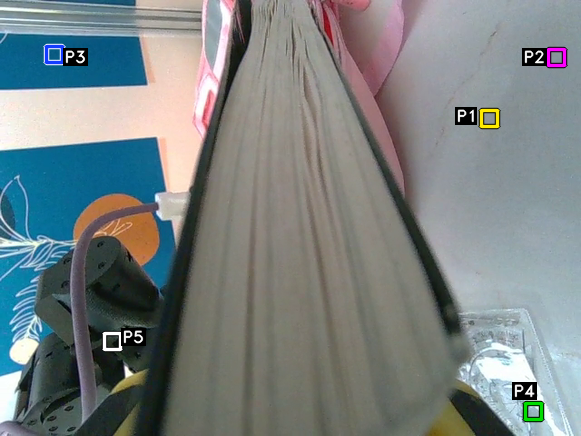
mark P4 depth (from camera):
21.3 cm
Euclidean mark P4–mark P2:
20.0 cm
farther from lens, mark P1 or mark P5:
mark P5
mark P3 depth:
67.4 cm
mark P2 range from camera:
17.3 cm
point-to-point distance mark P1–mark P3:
77.3 cm
